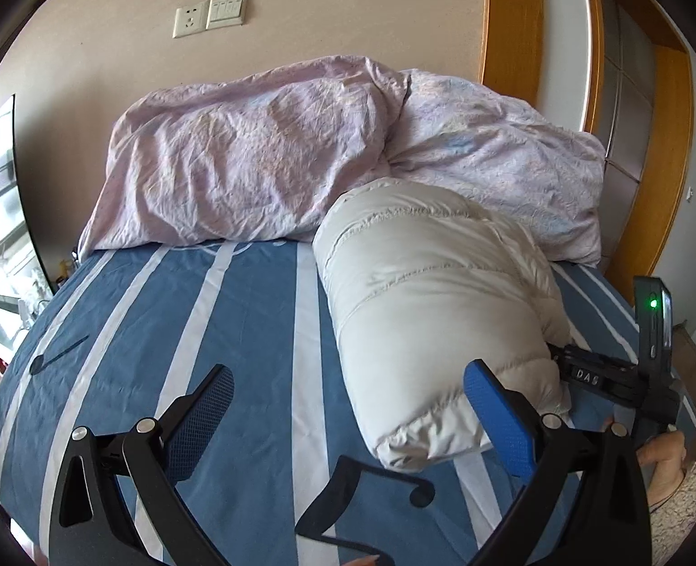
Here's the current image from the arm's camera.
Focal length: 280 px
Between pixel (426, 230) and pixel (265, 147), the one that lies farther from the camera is pixel (265, 147).
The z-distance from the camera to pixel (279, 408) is 224 millimeters.
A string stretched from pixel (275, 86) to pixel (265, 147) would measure 137 millimeters.
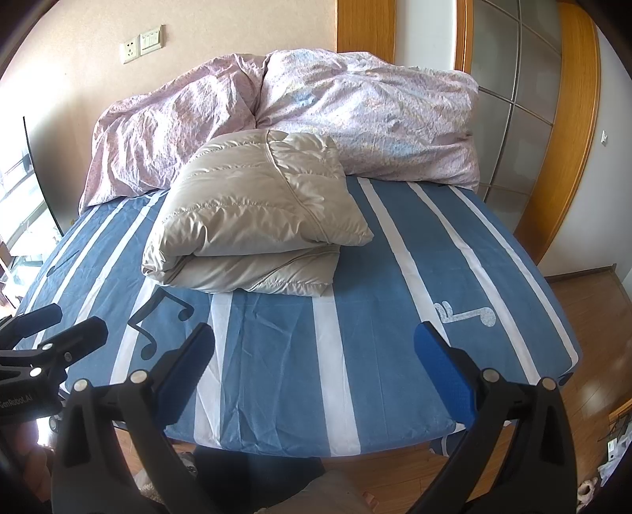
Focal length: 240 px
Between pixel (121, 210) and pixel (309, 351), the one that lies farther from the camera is pixel (121, 210).
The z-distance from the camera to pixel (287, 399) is 210 millimeters.
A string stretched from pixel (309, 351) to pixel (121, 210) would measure 607 millimeters.
